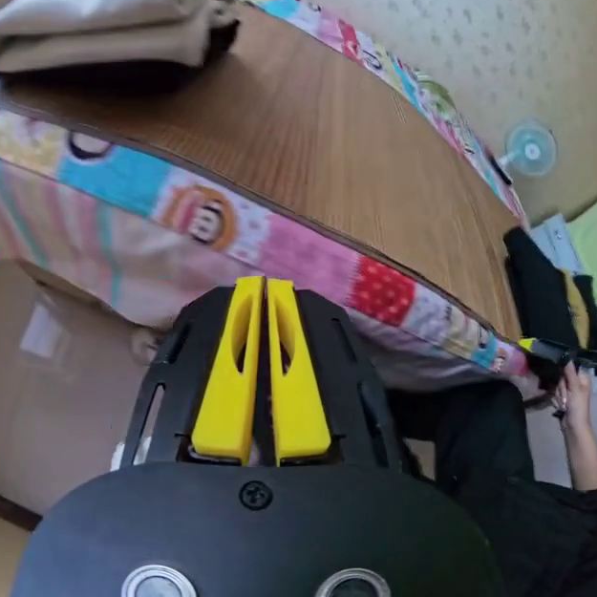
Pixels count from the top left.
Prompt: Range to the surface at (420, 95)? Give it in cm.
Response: 105.8 centimetres.

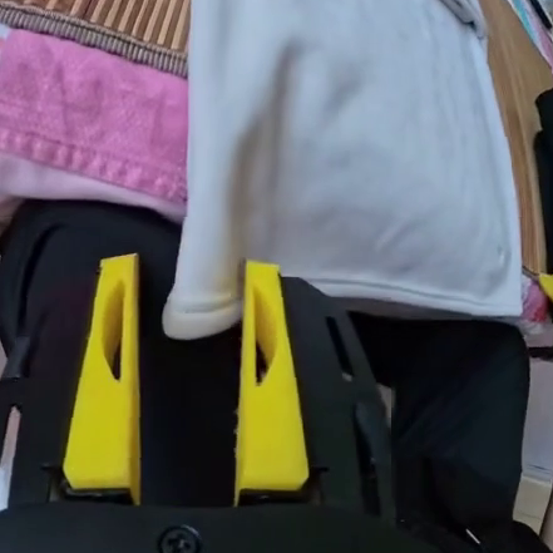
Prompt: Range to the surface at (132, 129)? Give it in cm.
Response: 17.1 centimetres.

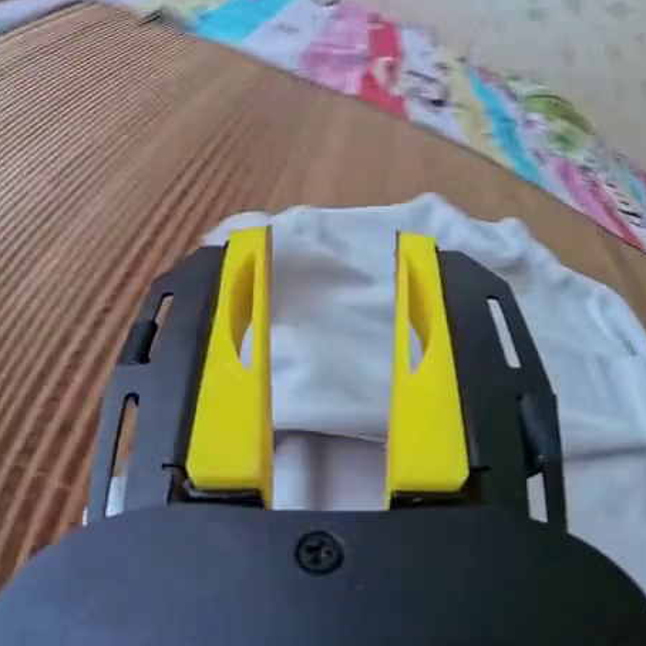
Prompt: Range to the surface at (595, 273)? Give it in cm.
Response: 63.1 centimetres.

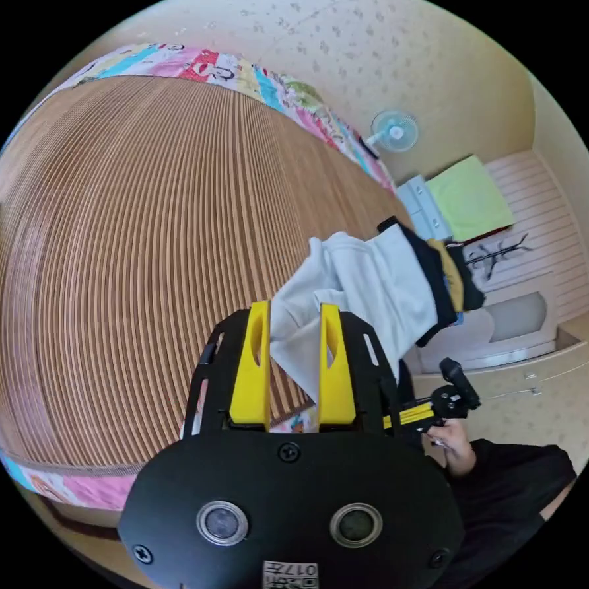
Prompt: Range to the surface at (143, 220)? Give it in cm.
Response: 16.7 centimetres.

